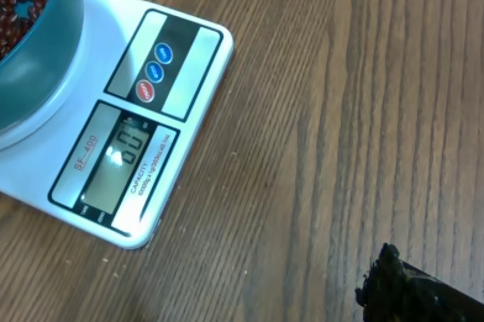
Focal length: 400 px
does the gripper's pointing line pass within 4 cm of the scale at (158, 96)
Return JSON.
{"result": true}
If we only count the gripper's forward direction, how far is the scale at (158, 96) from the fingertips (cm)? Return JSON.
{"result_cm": 16.2}
